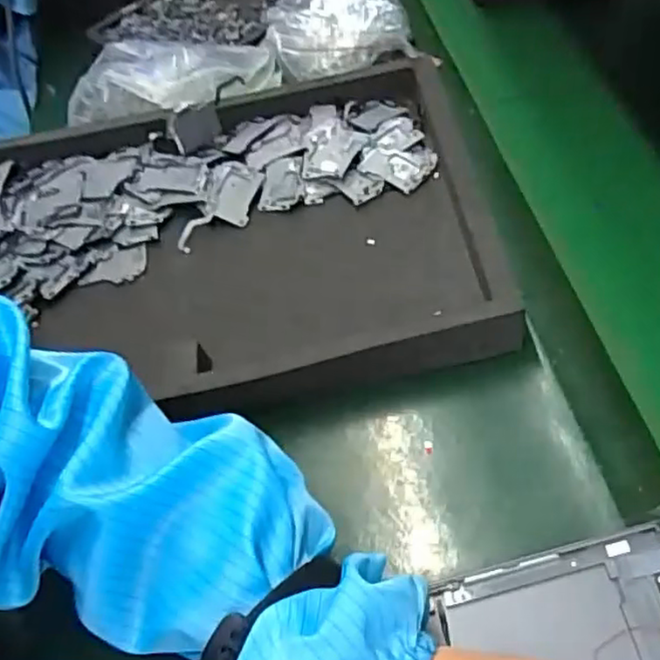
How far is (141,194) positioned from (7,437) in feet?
0.985

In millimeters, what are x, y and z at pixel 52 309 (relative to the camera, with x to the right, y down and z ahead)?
(-179, -10, 498)

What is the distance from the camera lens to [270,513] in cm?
27.9

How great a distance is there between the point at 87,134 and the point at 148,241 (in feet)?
0.429

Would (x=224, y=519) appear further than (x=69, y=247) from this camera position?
No

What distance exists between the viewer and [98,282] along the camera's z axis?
511 millimetres

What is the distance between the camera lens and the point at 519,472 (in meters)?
0.363

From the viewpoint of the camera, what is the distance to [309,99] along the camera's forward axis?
0.583 metres

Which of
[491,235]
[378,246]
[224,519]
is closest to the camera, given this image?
[224,519]

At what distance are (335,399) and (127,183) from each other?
24.9 cm

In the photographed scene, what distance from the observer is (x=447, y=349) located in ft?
1.344

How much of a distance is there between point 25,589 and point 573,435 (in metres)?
0.284

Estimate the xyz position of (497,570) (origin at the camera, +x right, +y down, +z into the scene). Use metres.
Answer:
(0.084, 0.121, 0.306)

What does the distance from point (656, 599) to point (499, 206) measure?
290mm

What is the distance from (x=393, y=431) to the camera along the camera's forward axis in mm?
402

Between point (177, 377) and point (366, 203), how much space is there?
0.644 ft

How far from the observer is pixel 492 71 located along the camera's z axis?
2.082ft

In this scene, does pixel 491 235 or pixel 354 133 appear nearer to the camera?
pixel 491 235

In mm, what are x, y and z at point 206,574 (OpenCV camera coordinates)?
(-46, 98, 265)

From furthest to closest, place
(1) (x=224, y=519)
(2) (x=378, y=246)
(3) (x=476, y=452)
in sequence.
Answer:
(2) (x=378, y=246) → (3) (x=476, y=452) → (1) (x=224, y=519)

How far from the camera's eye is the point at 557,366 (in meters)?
0.403

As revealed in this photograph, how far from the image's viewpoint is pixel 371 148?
534 mm

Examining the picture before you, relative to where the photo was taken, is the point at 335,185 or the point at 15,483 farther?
the point at 335,185
